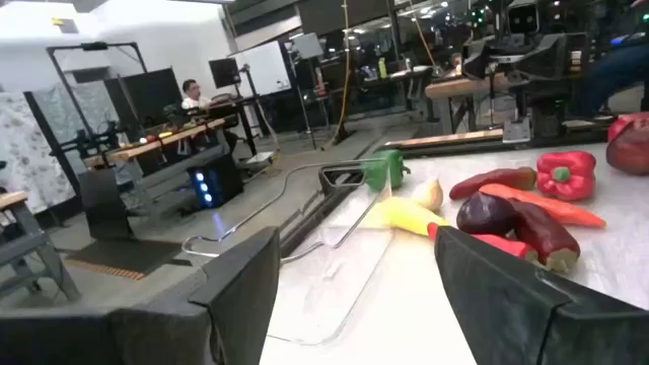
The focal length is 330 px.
Imagine wiping the image blank with a sideways stroke beginning at the right border. Does the orange-red carrot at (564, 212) vanish ahead of the centre point? Answer: yes
Bucketing x into two bins where bin 0 is the right half, which does the orange-red carrot fall in, column 1 or column 0? Answer: column 0
